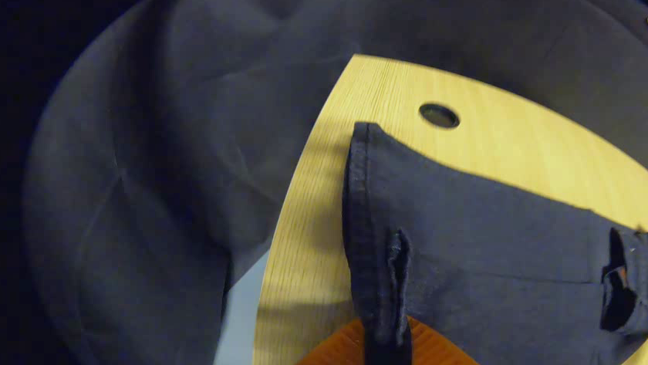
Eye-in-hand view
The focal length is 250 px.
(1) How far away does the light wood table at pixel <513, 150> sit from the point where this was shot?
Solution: Approximately 280 millimetres
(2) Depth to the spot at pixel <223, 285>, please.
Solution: Approximately 732 millimetres
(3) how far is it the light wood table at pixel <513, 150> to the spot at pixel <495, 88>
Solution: Approximately 203 millimetres
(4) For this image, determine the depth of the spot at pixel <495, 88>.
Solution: Approximately 377 millimetres
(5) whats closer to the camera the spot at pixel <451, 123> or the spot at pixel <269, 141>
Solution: The spot at pixel <451, 123>
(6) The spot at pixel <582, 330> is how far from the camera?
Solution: Approximately 99 millimetres
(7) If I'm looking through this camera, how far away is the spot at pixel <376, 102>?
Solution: Approximately 329 millimetres
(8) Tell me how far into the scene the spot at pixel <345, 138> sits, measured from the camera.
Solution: Approximately 282 millimetres
